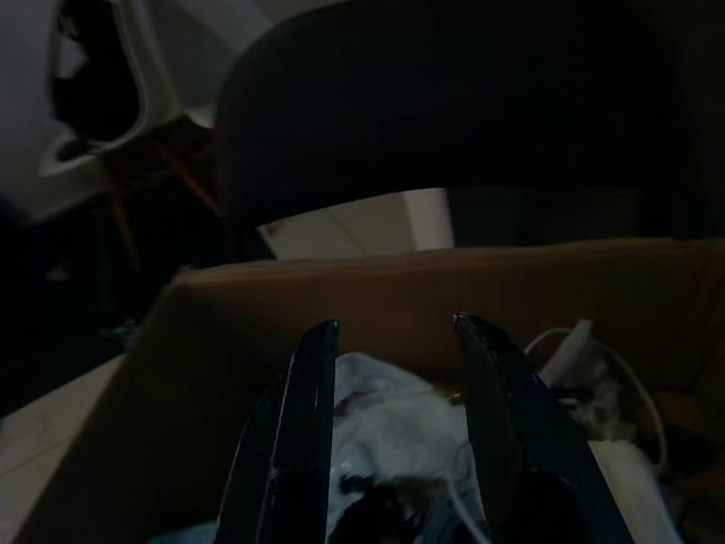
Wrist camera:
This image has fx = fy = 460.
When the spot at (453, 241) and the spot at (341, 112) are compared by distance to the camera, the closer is the spot at (341, 112).
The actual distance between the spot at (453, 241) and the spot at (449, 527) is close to 0.47 m.
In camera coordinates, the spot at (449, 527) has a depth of 0.29 m.
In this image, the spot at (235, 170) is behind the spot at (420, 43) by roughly 0.07 m.
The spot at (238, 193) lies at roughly 0.47 m from the camera.
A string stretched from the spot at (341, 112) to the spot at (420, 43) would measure 0.09 m.
